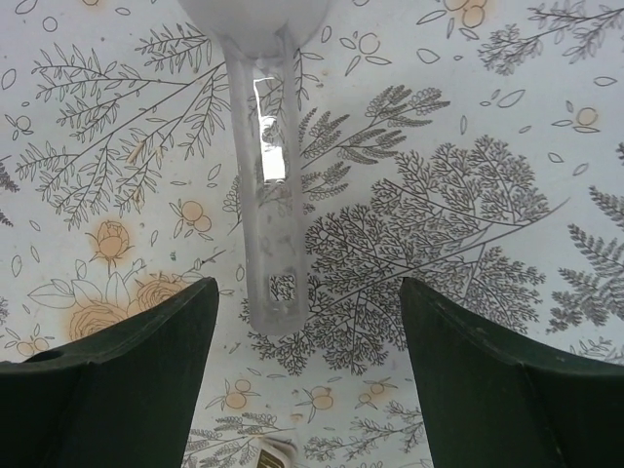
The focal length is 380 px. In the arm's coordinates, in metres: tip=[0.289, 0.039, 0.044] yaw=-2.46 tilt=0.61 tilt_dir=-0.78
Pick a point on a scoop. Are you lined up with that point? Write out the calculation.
Scoop: at (260, 33)
Going straight down, the gripper lands at: (315, 259)
Gap right in the picture ≈ -0.022 m
Gap up in the picture ≈ 0.098 m
Picture right, in the arm's axes = (cos(yaw), sin(yaw)) = (cos(-2.46), sin(-2.46)) = (-0.777, -0.630)
Picture up, in the arm's axes = (-sin(yaw), cos(yaw)) = (0.630, -0.777)
Move = gap right · picture right + gap up · picture up = -0.022 · (-0.777, -0.630) + 0.098 · (0.630, -0.777) = (0.079, -0.062) m
Goal = tip + move = (0.289, 0.039) + (0.079, -0.062) = (0.368, -0.023) m
Distance to move = √(0.079² + (-0.062)²) = 0.100 m
Lined up (within 0.02 m)? 0.100 ≥ 0.02, so no
